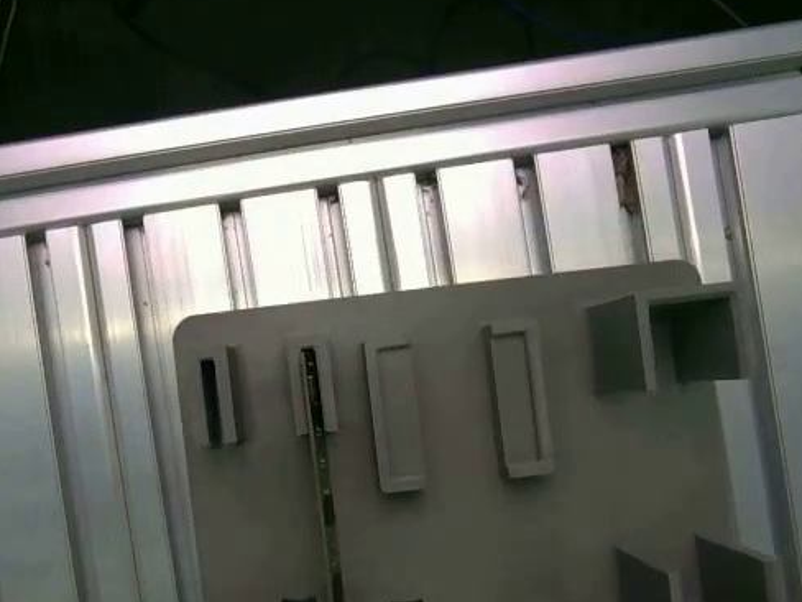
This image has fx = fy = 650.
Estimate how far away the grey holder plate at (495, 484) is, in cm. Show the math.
True size ≈ 20.6 cm
Edge pixels: (201, 560), (729, 500)
Size in pixels = √((729 - 201)² + (560 - 500)²) = 531 px
Distance = focal length × true size / size in pixels = 650 × 20.6 / 531 = 25.2 cm
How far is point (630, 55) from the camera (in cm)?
25.9
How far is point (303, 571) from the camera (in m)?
0.251
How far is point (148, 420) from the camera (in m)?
0.261
